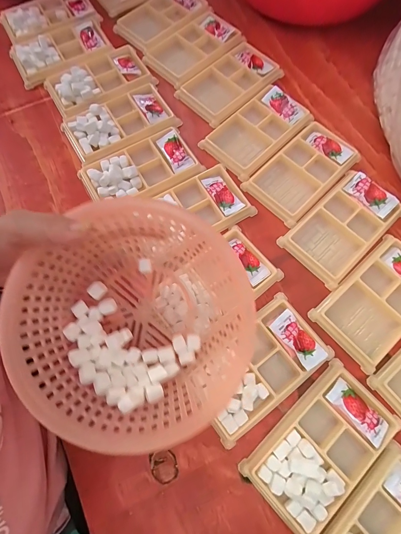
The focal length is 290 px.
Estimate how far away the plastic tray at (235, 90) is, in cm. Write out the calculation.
Edges: (193, 110), (265, 55)
Real span ≈ 12.4 cm
Span in pixels = √((265 − 193)² + (110 − 55)²) = 91 px
Depth = focal length × real span / span in pixels = 290 × 12.4 / 91 = 39.5 cm
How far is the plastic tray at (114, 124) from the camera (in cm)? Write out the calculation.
Edges: (69, 141), (165, 102)
Real span ≈ 13.4 cm
Span in pixels = √((165 − 69)² + (141 − 102)²) = 104 px
Depth = focal length × real span / span in pixels = 290 × 13.4 / 104 = 37.4 cm
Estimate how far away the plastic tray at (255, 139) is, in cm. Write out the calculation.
Edges: (220, 163), (292, 98)
Real span ≈ 12.3 cm
Span in pixels = √((292 − 220)² + (163 − 98)²) = 97 px
Depth = focal length × real span / span in pixels = 290 × 12.3 / 97 = 36.8 cm
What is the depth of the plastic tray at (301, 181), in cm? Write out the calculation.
Edges: (335, 135), (264, 206)
Real span ≈ 12.1 cm
Span in pixels = √((335 − 264)² + (206 − 135)²) = 100 px
Depth = focal length × real span / span in pixels = 290 × 12.1 / 100 = 35.1 cm
